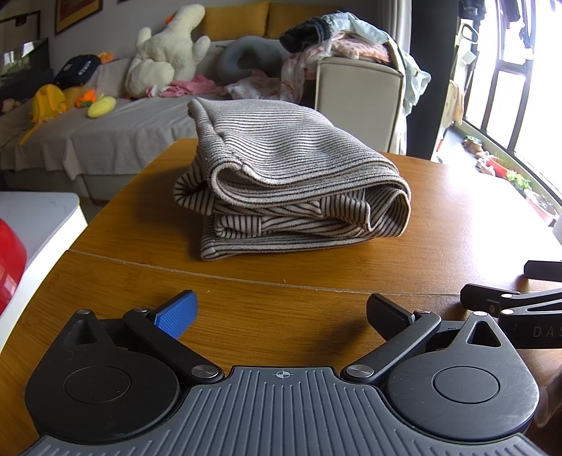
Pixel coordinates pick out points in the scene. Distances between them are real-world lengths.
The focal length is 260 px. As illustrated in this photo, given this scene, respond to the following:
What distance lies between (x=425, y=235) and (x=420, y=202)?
0.203 ft

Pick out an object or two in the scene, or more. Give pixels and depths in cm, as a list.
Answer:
- striped grey-and-brown garment (281,175): 16.3 cm
- wooden table (316,263): 18.9 cm
- sofa (105,133): 83.1 cm

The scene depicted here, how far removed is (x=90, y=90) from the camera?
1214 mm

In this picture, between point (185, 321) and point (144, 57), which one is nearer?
point (185, 321)

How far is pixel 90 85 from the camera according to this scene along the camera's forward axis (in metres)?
1.241

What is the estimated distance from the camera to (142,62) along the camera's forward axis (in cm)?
108.7

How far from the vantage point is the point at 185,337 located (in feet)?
0.452

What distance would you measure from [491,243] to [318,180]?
8.22 inches

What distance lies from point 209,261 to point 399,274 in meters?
0.141

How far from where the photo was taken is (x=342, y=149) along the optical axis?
0.637 ft

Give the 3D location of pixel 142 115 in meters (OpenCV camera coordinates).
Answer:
(-0.549, -0.465, 0.861)

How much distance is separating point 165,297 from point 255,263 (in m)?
0.068

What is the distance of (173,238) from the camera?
20.4cm

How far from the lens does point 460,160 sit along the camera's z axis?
200.5 cm

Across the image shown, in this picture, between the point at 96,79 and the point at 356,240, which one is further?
the point at 96,79

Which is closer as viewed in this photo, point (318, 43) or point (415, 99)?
point (318, 43)

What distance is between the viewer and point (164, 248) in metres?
0.194

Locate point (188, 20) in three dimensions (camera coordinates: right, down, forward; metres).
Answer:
(-0.506, -1.159, 1.013)
